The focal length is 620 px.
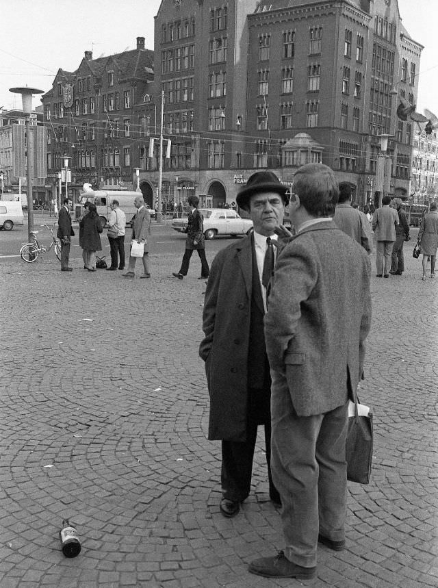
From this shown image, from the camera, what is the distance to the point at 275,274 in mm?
2650

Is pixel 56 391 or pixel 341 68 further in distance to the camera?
pixel 341 68

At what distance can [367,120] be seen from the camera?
65.5 meters

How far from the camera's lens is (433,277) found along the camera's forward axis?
15.5m

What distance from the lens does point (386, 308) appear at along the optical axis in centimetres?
1051

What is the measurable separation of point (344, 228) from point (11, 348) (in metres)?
4.98

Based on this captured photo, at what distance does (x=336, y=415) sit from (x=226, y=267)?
0.97m

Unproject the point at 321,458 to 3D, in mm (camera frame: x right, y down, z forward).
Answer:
(489, 779, 2934)

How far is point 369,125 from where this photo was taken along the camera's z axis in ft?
217

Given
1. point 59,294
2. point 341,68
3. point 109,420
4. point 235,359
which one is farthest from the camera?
point 341,68

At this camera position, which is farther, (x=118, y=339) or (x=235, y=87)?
(x=235, y=87)

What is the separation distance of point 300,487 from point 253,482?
1.20m

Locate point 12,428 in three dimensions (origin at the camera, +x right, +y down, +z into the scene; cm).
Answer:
(-159, 104, 477)

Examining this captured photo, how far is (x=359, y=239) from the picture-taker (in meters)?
9.53

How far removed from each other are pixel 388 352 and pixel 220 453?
3726 mm

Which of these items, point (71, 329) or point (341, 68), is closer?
point (71, 329)

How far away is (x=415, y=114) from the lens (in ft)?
167

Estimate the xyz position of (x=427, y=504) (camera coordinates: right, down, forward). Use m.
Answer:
(1.22, 1.23, 3.63)

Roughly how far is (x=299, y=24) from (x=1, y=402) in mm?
62193

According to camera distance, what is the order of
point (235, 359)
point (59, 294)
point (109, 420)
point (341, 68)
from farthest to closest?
1. point (341, 68)
2. point (59, 294)
3. point (109, 420)
4. point (235, 359)

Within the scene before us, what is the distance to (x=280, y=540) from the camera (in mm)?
3203

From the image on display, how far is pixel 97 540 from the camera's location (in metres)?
3.19

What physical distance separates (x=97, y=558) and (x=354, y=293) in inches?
70.6
